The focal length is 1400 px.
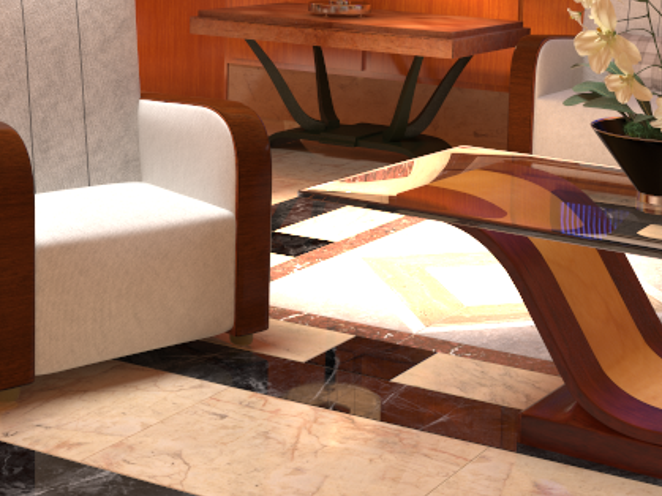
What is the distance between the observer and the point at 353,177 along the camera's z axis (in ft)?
10.4

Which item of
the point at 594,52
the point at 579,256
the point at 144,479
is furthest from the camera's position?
the point at 579,256

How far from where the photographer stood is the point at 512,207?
2.91m

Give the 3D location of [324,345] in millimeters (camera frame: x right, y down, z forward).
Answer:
(-13, 240, 3594)

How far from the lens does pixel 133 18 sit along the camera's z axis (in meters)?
3.68

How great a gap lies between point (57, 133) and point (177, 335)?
60 centimetres

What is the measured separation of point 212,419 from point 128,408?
196 millimetres

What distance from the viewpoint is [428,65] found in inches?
251

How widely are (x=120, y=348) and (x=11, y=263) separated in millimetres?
360

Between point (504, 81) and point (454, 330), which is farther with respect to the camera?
point (504, 81)

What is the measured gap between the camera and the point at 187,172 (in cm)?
356

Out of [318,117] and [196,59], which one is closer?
[318,117]

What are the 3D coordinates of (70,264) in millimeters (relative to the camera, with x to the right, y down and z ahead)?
(-569, 31, 3179)

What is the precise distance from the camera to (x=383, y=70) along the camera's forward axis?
256 inches

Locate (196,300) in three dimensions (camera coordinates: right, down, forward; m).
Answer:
(-0.31, 0.12, 3.41)

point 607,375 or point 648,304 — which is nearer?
point 607,375

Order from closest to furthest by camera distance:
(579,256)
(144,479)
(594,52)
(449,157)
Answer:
(594,52) → (144,479) → (579,256) → (449,157)

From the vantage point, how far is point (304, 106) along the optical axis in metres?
6.85

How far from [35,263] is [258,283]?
1.99 feet

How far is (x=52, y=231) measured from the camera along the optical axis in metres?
3.18

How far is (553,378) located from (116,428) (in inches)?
40.4

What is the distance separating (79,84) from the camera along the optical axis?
11.7 feet

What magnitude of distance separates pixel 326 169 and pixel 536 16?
119 cm
